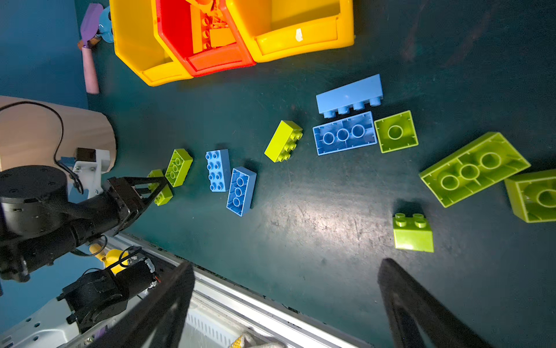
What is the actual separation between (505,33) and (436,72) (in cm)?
5.0

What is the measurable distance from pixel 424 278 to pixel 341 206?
0.108 metres

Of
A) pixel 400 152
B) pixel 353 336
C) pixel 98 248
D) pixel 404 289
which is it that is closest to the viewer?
pixel 404 289

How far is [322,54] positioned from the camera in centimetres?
23.8

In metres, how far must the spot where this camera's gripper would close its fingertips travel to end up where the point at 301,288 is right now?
0.234

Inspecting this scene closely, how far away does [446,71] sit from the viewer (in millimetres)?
185

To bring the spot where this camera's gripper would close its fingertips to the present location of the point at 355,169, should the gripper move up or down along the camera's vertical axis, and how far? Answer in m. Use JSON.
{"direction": "up", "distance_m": 0.041}

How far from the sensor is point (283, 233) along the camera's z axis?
293 mm

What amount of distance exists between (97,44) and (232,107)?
47.8 cm

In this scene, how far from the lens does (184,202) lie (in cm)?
40.0

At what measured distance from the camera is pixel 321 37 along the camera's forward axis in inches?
7.91

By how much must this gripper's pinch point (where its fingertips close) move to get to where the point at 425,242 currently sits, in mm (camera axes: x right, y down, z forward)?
(137, 20, 87)

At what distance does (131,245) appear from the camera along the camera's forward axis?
508 mm

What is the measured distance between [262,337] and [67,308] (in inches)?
12.87

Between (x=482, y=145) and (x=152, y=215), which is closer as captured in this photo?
(x=482, y=145)

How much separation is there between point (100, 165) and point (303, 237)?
1.176 ft

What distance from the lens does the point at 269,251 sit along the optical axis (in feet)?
1.016

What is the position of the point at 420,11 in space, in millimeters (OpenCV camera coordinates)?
(137, -135, 188)

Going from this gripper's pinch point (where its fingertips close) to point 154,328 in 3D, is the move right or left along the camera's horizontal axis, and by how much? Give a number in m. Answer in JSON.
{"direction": "left", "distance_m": 0.044}

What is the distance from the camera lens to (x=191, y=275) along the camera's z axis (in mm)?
98

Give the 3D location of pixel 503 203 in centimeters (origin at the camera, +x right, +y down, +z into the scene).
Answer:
(20.3, 3.6, 17.6)

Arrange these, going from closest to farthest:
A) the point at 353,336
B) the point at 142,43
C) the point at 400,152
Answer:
the point at 400,152
the point at 353,336
the point at 142,43

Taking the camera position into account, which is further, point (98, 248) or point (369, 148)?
point (98, 248)

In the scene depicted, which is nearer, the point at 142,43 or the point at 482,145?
the point at 482,145

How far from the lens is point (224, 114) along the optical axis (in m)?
0.321

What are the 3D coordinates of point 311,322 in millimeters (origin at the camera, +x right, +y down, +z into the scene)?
(48, 223, 290)

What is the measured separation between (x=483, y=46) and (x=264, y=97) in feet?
0.749
